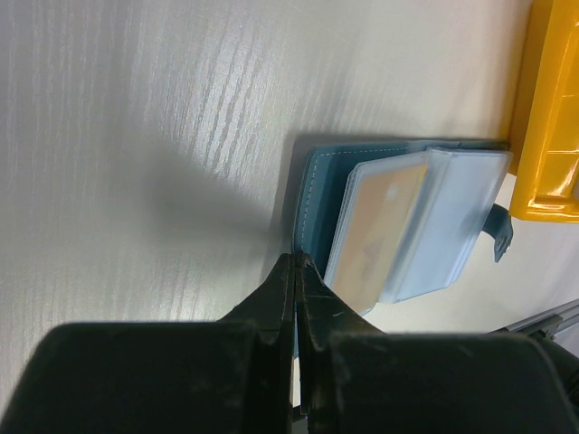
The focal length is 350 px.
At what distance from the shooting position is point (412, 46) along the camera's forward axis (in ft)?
0.466

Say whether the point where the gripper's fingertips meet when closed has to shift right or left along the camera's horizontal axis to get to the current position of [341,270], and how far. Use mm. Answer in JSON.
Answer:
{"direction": "right", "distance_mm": 20}

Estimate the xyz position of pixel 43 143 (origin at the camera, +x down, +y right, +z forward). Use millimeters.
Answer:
(-20, -66, 92)

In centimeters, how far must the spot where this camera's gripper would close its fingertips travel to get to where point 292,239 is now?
1.0

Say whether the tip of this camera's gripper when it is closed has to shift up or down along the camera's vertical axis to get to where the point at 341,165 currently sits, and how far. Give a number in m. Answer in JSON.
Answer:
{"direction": "up", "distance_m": 0.040}

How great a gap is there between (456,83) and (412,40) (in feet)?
0.132

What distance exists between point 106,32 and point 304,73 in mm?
62

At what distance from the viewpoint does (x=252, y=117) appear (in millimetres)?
120

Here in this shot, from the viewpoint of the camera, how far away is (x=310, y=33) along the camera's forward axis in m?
0.117

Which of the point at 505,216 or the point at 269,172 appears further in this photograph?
the point at 505,216

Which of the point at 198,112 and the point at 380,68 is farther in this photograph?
the point at 380,68

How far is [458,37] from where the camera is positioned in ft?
0.503

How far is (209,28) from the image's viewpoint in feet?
0.329

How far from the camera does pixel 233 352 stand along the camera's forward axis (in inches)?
1.32

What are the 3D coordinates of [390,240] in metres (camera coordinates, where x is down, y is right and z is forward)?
(0.011, 0.047, 0.171)

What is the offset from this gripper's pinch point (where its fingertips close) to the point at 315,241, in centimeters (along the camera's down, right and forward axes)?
(-0.9, 0.8, 0.1)

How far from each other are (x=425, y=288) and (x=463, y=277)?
0.283ft

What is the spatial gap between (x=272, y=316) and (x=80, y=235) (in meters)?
0.069

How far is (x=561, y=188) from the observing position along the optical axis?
18.6cm

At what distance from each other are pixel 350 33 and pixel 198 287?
0.112 meters

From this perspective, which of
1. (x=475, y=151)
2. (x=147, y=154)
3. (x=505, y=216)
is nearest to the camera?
(x=147, y=154)

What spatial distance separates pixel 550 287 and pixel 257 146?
0.481 metres

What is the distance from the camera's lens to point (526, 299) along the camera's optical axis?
0.410m

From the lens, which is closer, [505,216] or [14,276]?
[14,276]

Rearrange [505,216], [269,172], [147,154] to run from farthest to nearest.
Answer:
1. [505,216]
2. [269,172]
3. [147,154]

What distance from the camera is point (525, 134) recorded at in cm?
19.5

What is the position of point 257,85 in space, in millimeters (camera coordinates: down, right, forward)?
(-43, -12, 116)
